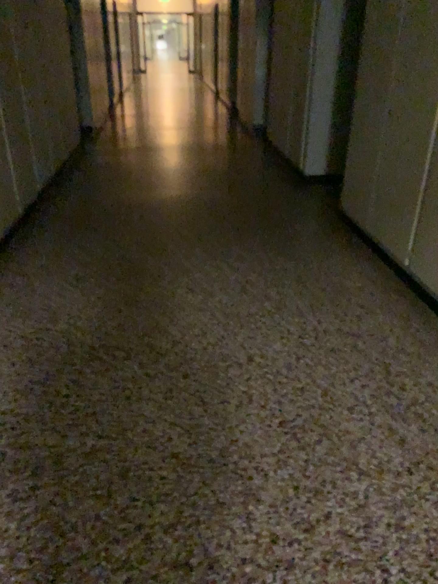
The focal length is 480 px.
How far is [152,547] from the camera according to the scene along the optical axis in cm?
145

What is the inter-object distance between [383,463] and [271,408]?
481 millimetres

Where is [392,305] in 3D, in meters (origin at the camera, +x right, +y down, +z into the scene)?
(1.01, 0.12, 2.75)

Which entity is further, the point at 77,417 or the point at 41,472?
the point at 77,417

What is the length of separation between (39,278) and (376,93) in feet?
8.30

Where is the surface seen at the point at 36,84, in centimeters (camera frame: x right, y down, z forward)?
(-164, -182, 430)

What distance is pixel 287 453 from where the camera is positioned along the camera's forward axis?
1.77 metres

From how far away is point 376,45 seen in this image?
124 inches

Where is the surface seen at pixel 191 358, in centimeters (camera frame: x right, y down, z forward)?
(-13, 35, 231)

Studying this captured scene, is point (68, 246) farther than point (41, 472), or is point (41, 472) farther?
point (68, 246)

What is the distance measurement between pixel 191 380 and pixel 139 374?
0.25 meters

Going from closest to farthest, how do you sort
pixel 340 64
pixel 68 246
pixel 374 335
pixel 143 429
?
1. pixel 143 429
2. pixel 374 335
3. pixel 68 246
4. pixel 340 64

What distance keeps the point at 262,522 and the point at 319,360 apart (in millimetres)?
938

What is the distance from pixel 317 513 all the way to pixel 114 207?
3.42 meters

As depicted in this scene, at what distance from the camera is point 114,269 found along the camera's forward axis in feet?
10.5

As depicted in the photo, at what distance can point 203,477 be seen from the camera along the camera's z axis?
66.2 inches

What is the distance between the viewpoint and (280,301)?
2818 mm

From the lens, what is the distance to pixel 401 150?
2840 millimetres

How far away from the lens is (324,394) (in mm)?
2078

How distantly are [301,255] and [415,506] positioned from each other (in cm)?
210

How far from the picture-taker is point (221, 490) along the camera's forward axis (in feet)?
5.35

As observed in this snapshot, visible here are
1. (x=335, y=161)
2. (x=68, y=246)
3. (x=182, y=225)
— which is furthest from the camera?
(x=335, y=161)

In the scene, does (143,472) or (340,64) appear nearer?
(143,472)
